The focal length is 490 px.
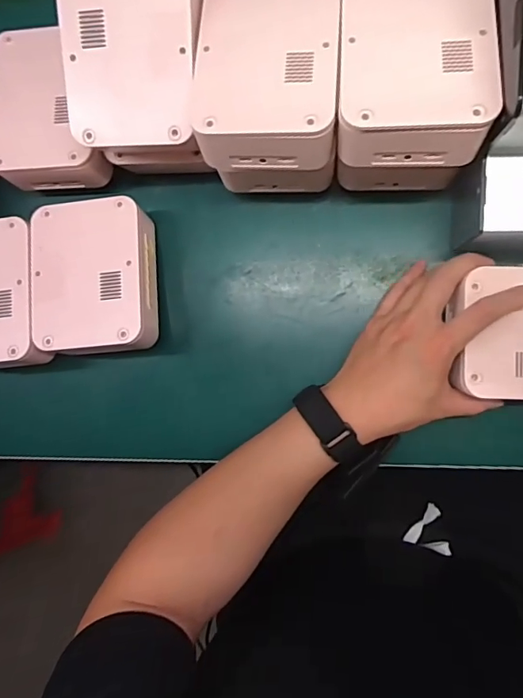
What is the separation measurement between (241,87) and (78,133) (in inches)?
5.09

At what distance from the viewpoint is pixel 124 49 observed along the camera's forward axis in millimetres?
347

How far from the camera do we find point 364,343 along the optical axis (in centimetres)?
38.8

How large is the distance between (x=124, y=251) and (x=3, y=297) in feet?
0.378

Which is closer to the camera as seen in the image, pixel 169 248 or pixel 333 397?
pixel 333 397

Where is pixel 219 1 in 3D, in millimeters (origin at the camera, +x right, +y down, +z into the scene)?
(-30, -249, 349)

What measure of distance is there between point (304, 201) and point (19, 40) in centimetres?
28.6

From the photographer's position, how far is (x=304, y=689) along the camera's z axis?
436 millimetres

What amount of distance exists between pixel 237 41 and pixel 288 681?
51.9 centimetres

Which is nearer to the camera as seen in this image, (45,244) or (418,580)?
(45,244)

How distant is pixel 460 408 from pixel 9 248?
40.0cm

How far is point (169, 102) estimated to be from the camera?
347 mm

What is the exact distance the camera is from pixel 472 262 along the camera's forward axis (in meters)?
0.372

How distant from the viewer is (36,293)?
1.381 feet

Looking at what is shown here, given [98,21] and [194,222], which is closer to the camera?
[98,21]

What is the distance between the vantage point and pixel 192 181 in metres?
0.453

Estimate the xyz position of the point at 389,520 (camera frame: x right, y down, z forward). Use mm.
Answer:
(133, 178, 507)

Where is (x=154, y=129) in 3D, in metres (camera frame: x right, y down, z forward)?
(-0.078, -0.160, 0.356)

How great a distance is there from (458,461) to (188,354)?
0.864 feet

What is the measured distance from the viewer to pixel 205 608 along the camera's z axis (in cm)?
36.2

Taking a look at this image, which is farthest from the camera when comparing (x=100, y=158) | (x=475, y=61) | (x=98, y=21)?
(x=100, y=158)

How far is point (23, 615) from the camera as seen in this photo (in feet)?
4.618

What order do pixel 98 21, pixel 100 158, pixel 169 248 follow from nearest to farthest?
pixel 98 21
pixel 100 158
pixel 169 248
